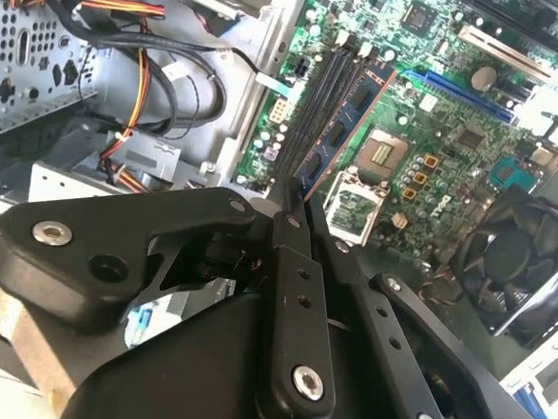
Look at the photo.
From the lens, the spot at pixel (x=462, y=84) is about 32.0cm away.
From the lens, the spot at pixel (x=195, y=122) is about 34.8cm away.
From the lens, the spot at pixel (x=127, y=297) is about 6.8cm away.
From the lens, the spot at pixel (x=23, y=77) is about 24.3cm away.
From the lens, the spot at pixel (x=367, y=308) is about 9.0cm away.
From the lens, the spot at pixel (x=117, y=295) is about 6.6cm away.
